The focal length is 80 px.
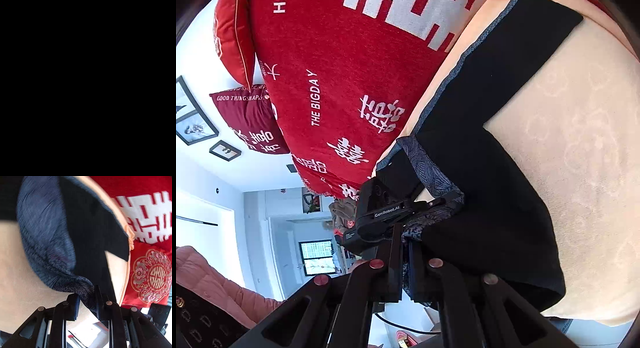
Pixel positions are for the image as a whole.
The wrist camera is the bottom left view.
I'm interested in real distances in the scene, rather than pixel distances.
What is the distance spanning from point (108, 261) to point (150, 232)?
0.316 m

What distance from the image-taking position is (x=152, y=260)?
1.059ft

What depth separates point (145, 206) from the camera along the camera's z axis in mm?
182

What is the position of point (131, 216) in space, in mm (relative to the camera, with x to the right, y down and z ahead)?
(181, -186, 260)

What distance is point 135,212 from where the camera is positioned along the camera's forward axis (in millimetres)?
225

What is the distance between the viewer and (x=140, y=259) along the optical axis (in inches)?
13.81

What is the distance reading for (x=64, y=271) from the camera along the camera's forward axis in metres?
0.116

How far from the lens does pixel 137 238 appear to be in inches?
15.33

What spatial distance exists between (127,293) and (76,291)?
359mm

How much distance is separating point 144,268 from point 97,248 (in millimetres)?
308

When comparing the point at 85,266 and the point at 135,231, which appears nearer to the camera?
the point at 85,266

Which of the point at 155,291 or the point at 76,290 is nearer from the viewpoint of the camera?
the point at 76,290

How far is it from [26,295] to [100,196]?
0.892ft

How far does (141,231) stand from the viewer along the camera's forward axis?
326mm

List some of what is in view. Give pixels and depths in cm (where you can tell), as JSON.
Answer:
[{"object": "red blanket", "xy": [133, 191]}, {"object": "cream bed cover", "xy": [3, 262]}, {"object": "red embroidered cushion", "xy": [151, 276], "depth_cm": 30.6}]

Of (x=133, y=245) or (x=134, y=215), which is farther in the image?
(x=133, y=245)

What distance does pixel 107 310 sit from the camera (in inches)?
2.68

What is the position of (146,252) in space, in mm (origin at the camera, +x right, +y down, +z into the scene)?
(320, -52, 348)
